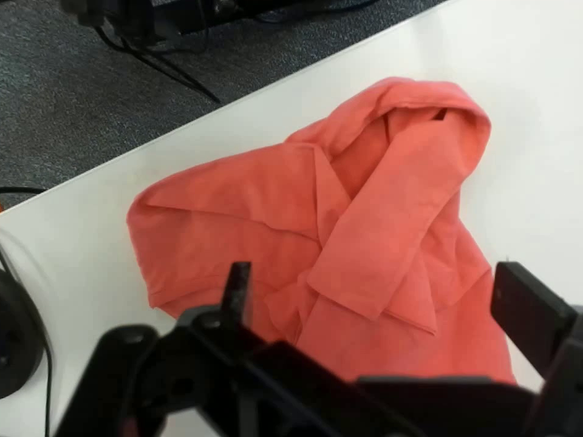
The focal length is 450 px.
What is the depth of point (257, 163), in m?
0.372
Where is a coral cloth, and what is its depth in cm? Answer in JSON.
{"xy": [355, 255], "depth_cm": 35.8}
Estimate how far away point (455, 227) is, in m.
0.375
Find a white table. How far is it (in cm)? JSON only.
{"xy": [580, 133], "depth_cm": 37.1}
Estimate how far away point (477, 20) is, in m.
0.351
